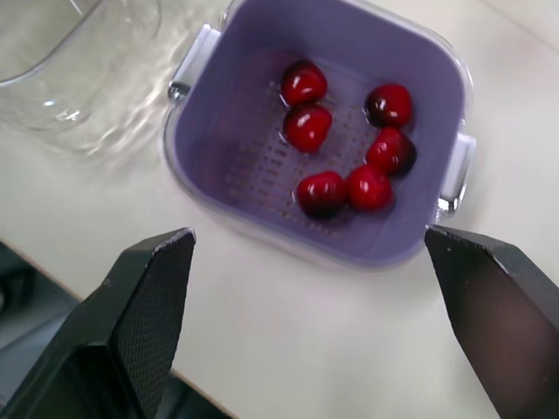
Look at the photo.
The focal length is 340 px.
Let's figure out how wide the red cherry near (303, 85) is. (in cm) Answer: Roughly 3.0 cm.
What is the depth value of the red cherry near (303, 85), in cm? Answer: Roughly 22.5 cm.
